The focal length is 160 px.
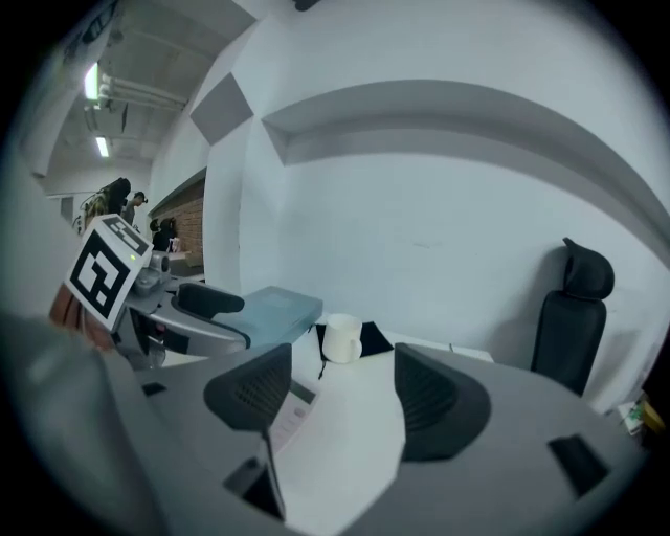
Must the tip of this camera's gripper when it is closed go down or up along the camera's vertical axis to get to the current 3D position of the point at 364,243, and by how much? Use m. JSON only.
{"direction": "up", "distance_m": 0.125}

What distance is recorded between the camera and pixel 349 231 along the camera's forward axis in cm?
54.8

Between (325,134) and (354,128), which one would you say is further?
(325,134)

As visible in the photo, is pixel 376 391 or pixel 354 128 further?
pixel 354 128

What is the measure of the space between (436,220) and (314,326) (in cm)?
50.1

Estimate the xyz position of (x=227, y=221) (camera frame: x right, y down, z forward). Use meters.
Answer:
(-0.439, -0.170, 0.538)

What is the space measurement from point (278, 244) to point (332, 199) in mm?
319

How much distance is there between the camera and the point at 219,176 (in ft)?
1.81

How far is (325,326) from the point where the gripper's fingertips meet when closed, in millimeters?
395

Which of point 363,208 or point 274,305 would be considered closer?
point 274,305

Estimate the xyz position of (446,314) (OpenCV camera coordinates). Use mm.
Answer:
(348, 163, 441)

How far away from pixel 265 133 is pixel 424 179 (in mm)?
625

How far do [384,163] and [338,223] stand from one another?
26.0 cm

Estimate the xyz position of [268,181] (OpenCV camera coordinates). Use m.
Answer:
(-0.289, -0.341, 0.576)

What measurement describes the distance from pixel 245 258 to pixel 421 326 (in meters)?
0.68

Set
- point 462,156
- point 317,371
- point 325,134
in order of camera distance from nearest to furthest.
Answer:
point 317,371, point 462,156, point 325,134

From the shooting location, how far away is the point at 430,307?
461 mm

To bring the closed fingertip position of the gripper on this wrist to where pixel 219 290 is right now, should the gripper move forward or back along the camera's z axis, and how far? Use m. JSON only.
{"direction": "forward", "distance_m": 0.093}

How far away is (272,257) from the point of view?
0.67m

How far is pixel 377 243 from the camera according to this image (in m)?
0.51

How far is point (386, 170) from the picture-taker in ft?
1.52

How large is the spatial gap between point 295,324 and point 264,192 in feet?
1.70

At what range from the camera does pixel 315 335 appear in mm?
435

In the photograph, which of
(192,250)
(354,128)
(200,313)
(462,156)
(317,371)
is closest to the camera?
(200,313)

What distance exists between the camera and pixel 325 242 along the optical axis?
59.2 centimetres

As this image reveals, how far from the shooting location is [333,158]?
1.743 feet

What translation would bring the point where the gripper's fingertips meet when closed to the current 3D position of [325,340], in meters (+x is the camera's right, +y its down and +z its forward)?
(-0.025, 0.124, 0.237)
